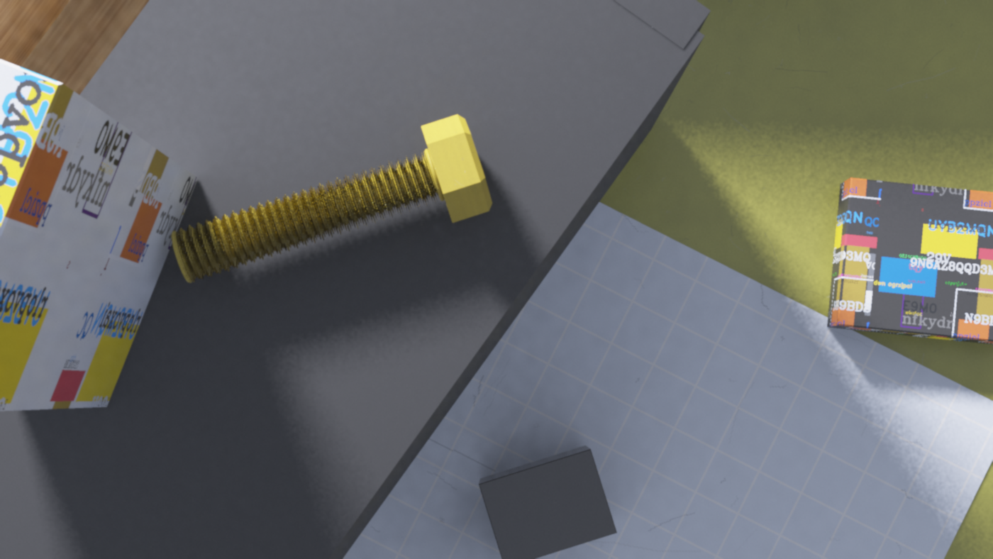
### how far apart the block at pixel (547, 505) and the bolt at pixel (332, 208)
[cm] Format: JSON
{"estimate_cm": 24.8}

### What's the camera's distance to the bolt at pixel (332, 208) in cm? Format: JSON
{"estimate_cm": 63.3}

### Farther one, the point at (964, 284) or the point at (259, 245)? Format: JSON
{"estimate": "point at (964, 284)"}

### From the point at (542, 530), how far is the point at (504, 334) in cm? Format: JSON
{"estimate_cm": 10.8}

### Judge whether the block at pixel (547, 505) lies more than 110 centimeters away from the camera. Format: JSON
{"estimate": false}

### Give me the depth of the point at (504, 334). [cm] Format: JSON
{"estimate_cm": 88.8}

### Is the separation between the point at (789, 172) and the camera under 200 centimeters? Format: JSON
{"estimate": true}

